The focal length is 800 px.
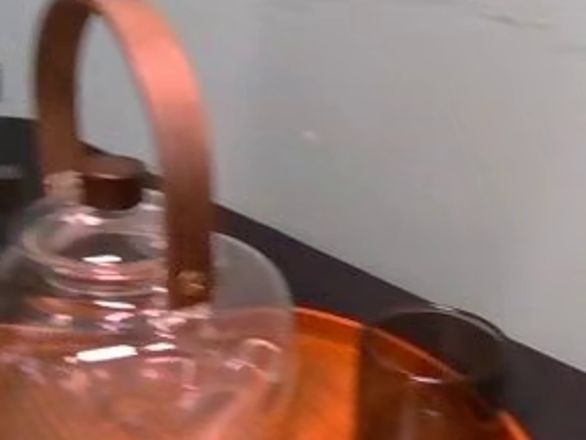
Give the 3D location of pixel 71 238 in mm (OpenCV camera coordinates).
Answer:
(-85, 8, 333)

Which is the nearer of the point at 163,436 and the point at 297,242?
the point at 163,436

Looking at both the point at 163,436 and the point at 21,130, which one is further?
the point at 21,130

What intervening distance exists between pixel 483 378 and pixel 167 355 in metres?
0.123

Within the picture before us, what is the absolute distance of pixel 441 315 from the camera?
354 millimetres

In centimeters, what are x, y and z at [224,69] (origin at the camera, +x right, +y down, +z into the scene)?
(-4.9, -11.2, 64.7)

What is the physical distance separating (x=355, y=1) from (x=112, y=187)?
0.261 meters

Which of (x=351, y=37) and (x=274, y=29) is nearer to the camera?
(x=351, y=37)

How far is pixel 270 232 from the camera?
62.1 cm

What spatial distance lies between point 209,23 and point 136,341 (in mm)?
392

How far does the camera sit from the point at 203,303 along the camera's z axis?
30.5 cm

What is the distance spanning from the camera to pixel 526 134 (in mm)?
448

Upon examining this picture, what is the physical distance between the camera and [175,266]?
11.61 inches

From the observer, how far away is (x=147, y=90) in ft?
0.931

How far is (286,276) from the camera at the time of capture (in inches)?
21.46

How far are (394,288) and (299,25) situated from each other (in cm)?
19.2

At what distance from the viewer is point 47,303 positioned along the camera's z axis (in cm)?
31.9
